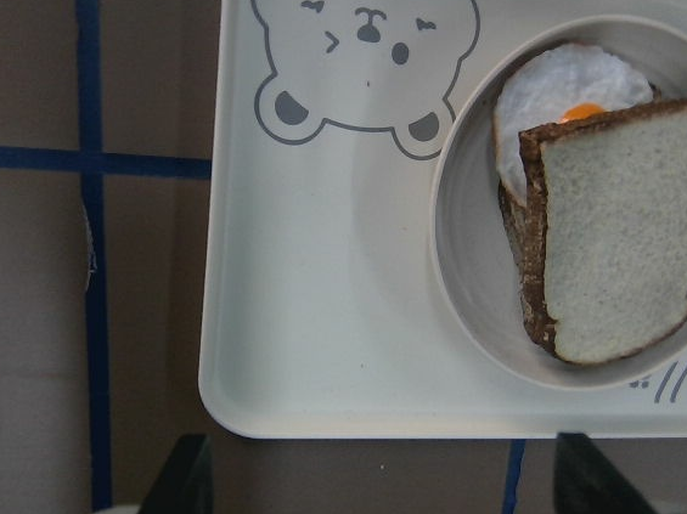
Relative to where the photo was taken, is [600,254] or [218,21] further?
[600,254]

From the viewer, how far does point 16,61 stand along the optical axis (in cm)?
24.4

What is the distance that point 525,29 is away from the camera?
0.289 meters

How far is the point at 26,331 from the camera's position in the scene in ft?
0.885

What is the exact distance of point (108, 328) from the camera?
0.912 feet

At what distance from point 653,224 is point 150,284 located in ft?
0.819

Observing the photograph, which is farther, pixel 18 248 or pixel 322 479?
pixel 322 479

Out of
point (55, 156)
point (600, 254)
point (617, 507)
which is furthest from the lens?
point (600, 254)

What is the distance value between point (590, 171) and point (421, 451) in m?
0.184

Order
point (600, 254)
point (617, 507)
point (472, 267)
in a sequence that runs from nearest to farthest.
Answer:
point (617, 507), point (600, 254), point (472, 267)

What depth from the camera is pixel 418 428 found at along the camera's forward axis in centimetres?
32.2

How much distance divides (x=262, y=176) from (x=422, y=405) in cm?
15.9

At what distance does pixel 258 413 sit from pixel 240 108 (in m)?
0.158

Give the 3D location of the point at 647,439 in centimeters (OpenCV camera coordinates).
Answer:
(19.8, 11.9, 37.2)

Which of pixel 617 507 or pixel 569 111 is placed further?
pixel 569 111

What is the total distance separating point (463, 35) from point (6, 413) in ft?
0.969

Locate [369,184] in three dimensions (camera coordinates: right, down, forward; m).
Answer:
(0.013, -0.038, 0.289)

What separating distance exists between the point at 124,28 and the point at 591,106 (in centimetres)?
22.7

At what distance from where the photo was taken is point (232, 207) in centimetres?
27.6

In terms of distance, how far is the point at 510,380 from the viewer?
0.335 m

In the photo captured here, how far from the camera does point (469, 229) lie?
1.007ft

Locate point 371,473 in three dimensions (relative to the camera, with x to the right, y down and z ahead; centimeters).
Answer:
(1.6, 12.6, 33.1)

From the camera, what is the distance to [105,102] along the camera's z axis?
256 millimetres
